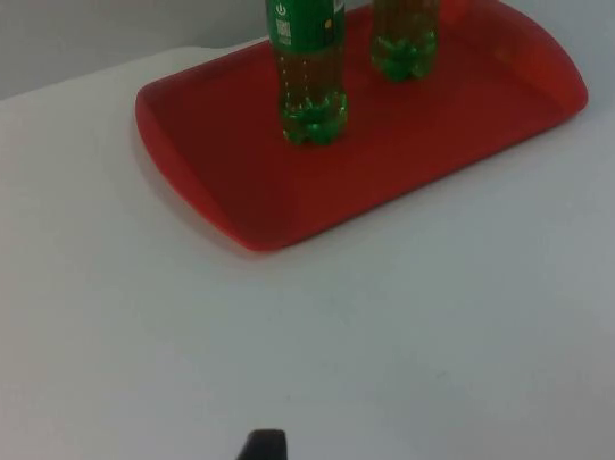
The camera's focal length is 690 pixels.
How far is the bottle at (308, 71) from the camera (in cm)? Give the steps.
Real size ≈ 5.2 cm
Edge pixels: (277, 72), (341, 70)
Size in the image = √((341 − 277)² + (72 − 70)²) = 64 px
Distance = focal length × real size / size in the image = 690 × 5.2 / 64 = 56.1 cm
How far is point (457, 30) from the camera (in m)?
0.722
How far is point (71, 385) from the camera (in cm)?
47.3
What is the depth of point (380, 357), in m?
0.474
